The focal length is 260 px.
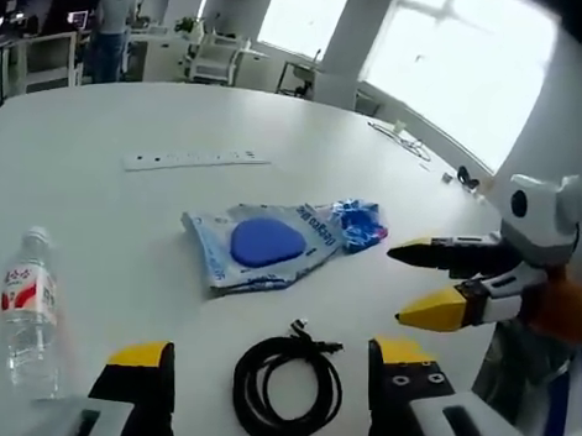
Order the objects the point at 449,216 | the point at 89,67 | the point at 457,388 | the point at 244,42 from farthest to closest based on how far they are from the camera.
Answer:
1. the point at 244,42
2. the point at 89,67
3. the point at 449,216
4. the point at 457,388

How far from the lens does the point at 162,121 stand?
534mm

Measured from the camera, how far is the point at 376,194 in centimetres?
62.2

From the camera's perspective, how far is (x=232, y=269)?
287mm

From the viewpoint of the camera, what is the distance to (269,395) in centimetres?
20.0

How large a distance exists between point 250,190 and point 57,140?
1.400 feet

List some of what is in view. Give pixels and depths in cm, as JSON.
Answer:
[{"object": "white power strip", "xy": [197, 158], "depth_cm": 45.6}, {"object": "white table", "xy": [116, 208], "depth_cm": 29.7}, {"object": "small crumpled blue wrapper", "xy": [360, 222], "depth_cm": 46.5}]

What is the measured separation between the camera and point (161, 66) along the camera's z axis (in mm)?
2358

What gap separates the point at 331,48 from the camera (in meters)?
2.713

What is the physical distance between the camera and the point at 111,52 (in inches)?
65.50

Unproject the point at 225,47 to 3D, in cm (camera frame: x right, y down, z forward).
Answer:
(-69.6, -194.0, 241.4)

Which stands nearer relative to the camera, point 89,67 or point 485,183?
point 485,183

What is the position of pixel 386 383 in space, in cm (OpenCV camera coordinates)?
(3.5, 5.8, 7.4)

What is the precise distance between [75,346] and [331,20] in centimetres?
374.9

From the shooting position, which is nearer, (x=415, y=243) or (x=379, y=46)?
(x=415, y=243)

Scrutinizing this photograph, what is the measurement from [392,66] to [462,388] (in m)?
2.858

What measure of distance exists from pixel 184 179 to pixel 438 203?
2.582 feet

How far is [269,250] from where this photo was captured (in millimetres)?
333
